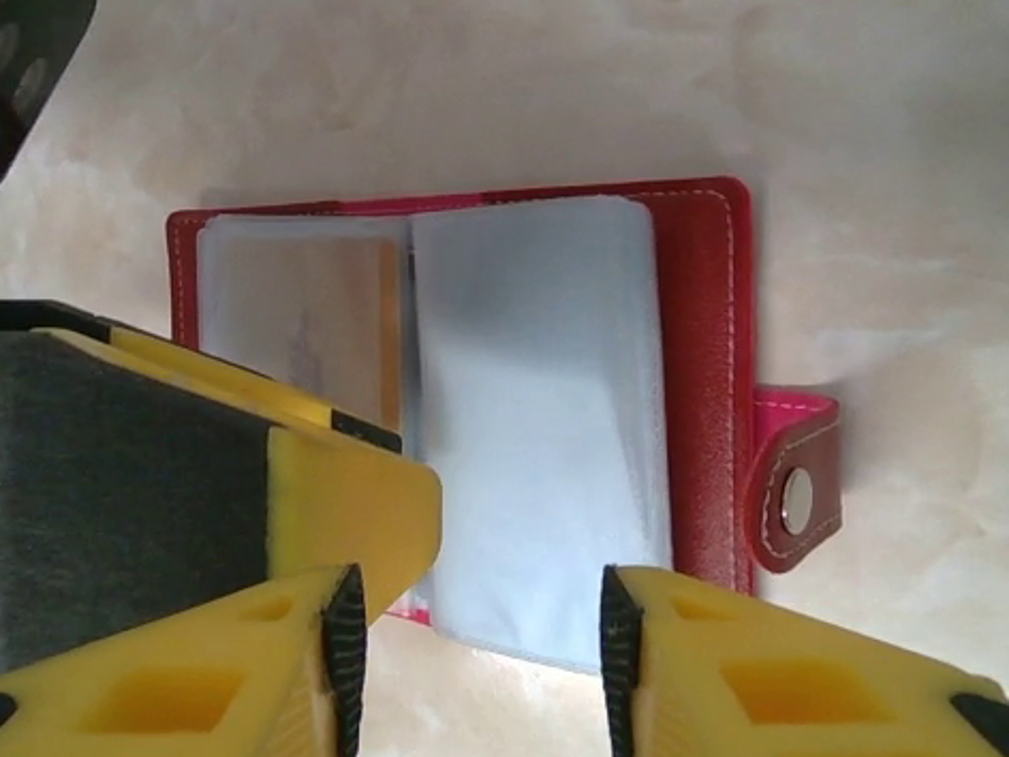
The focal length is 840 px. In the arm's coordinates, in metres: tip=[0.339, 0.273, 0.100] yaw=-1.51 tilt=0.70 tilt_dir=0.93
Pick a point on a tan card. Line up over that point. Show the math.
Tan card: pixel (304, 328)
Spot straight below the gripper: (711, 462)
Offset right in the picture ≈ -0.101 m
Offset up in the picture ≈ 0.022 m
Picture right, in the arm's axes = (cos(yaw), sin(yaw)) = (cos(-1.51), sin(-1.51)) = (0.061, -0.998)
Picture up, in the arm's axes = (-sin(yaw), cos(yaw)) = (0.998, 0.061)
Move = offset right × picture right + offset up × picture up = -0.101 × (0.061, -0.998) + 0.022 × (0.998, 0.061) = (0.016, 0.102) m
Target = tip + move = (0.339, 0.273) + (0.016, 0.102) = (0.355, 0.375) m
Distance to move = √(0.016² + 0.102²) = 0.103 m
Lined up before moving (within 0.02 m)? 0.103 ≥ 0.02, so no
